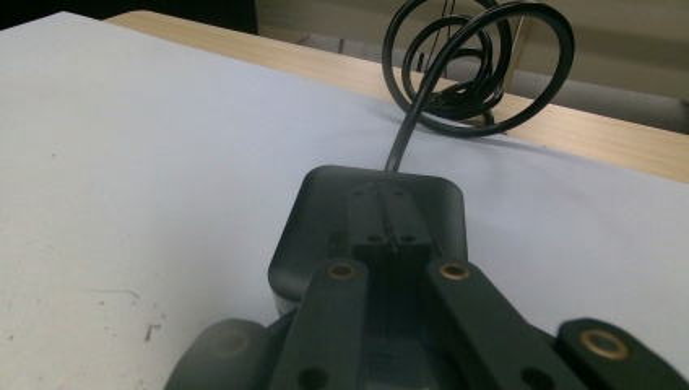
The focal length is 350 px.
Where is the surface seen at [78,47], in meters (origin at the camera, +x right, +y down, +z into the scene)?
(-0.282, -0.158, 0.374)

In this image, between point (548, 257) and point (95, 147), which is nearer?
point (548, 257)

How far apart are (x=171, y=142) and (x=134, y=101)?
0.256 ft

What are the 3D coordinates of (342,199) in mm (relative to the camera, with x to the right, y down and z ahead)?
(0, 1, 113)

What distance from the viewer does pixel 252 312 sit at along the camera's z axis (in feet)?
0.511

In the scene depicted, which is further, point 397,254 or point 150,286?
point 150,286

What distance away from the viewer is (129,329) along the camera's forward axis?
152 mm

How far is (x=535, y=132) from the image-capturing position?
28.2 centimetres

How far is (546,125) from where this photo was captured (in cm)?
28.8

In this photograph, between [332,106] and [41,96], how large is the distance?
0.252m

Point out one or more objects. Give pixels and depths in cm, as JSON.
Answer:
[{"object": "coil", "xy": [480, 73], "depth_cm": 24.9}, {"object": "black power adapter block", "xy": [312, 220], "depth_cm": 11.0}]

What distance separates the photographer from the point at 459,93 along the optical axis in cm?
27.8

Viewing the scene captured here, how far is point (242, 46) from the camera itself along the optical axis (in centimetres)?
41.5

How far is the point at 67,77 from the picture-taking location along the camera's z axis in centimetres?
32.6

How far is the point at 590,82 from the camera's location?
1.137 m

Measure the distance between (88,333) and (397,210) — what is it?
5.80 inches

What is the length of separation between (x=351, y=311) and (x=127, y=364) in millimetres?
130

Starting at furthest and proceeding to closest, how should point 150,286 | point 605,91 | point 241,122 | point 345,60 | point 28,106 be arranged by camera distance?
point 605,91
point 345,60
point 28,106
point 241,122
point 150,286
